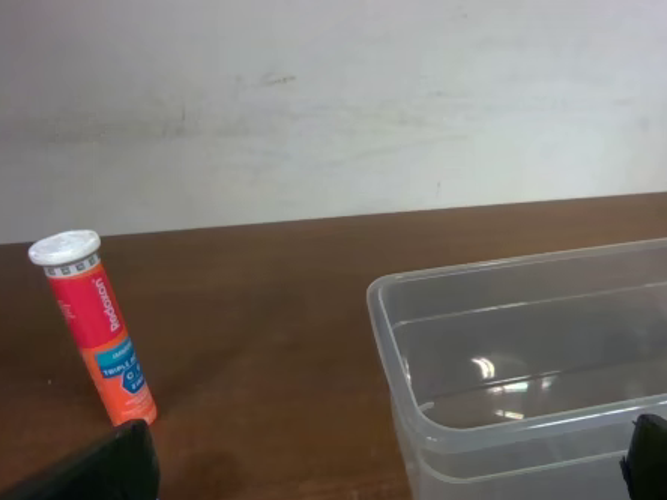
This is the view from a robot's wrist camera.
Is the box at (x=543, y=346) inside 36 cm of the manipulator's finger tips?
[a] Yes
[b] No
a

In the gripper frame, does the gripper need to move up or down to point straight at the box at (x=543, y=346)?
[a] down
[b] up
a

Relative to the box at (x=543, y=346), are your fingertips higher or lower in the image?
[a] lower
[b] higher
a

